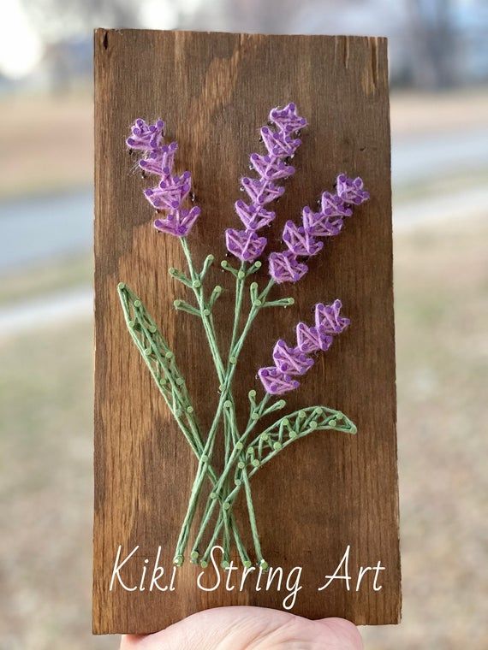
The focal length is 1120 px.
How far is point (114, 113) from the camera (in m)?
0.449
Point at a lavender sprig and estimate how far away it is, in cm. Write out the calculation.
Position in the image: (280, 271)
Edge pixels: (246, 565), (273, 110)
Span in the image = √((273 − 246)² + (565 − 110)²) = 456 px
Physical span ≈ 17.9 cm
Distance from the camera = focal length × physical span ÷ span in the image = 1120 × 17.9 ÷ 456 = 44.0 cm
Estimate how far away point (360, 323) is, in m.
0.452
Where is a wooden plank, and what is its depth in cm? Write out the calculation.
Position in the image: (342, 376)
Edge pixels: (239, 34), (256, 603)
Span in the image = √((256 − 239)² + (603 − 34)²) = 569 px
Physical span ≈ 22.9 cm
Distance from the camera = focal length × physical span ÷ span in the image = 1120 × 22.9 ÷ 569 = 45.1 cm
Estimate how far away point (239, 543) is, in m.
0.439
